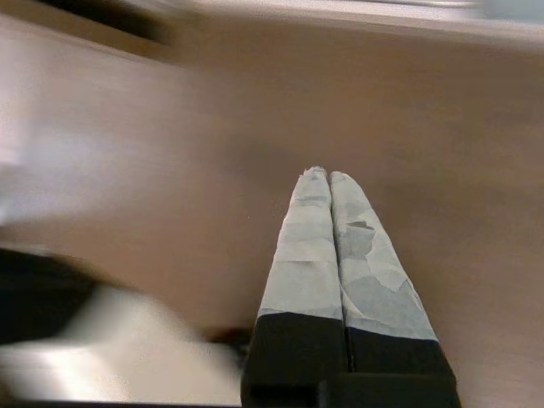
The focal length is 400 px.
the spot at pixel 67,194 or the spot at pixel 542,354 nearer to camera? Checking the spot at pixel 67,194 against the spot at pixel 542,354, the one with less depth is the spot at pixel 542,354.
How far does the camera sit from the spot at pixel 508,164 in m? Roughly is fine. From the lens, the spot at pixel 508,164 is about 0.65 m away.
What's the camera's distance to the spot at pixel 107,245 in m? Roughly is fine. The range from the camera to the spot at pixel 107,245 is 1.19 m.
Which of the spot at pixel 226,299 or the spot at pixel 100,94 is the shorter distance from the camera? Of the spot at pixel 226,299 and the spot at pixel 100,94, the camera is closer to the spot at pixel 226,299.
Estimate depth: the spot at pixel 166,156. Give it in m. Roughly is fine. The depth at the spot at pixel 166,156 is 1.04 m.
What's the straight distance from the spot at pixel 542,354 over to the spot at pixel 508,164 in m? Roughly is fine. Between the spot at pixel 542,354 and the spot at pixel 508,164, the distance is 0.33 m.
